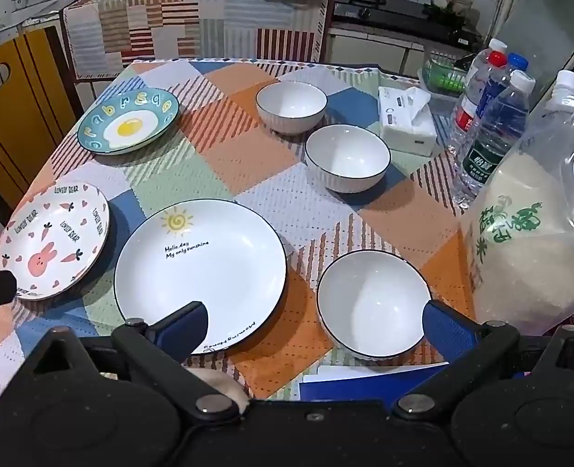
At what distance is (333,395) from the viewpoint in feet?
1.05

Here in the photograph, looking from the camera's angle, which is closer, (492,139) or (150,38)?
(492,139)

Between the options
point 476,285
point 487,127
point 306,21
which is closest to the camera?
point 476,285

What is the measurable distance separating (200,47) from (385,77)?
1.06m

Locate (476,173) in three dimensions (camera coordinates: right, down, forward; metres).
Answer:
(0.266, -0.085, 0.427)

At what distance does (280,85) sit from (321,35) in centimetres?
95.8

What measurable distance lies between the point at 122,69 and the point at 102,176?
1.37 metres

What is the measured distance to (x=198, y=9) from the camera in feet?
4.09

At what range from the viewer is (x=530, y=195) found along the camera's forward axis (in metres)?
0.30

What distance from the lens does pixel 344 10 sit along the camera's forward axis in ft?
4.19

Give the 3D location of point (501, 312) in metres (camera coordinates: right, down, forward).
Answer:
(0.229, 0.087, 0.309)

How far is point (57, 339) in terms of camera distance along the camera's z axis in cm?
7.6

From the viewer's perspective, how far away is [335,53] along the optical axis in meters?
1.38

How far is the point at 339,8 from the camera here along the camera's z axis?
1.28 m

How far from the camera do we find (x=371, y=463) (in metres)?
0.04

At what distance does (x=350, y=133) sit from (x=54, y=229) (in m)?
0.48

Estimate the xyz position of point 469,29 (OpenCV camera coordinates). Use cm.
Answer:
(88.3, -101.3, 129.9)

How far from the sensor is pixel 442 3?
1.23 m

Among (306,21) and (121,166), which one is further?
(306,21)

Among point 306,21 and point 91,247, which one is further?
point 306,21

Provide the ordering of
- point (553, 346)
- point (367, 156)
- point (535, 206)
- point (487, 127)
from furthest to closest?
point (367, 156)
point (487, 127)
point (535, 206)
point (553, 346)

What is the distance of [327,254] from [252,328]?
0.14 m

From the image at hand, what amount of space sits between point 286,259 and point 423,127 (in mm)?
324
